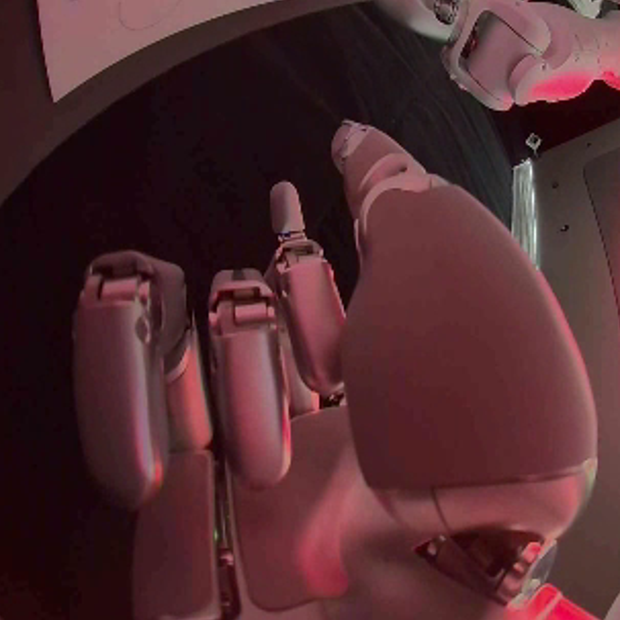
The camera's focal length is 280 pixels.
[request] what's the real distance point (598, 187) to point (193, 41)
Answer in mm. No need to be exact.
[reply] 2611 mm
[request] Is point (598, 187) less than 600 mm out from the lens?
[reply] no
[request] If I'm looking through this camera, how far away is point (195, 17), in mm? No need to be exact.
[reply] 202 mm
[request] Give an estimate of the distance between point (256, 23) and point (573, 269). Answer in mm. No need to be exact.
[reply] 2103 mm
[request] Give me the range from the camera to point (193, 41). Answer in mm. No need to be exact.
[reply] 253 mm
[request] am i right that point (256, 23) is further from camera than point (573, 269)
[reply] no
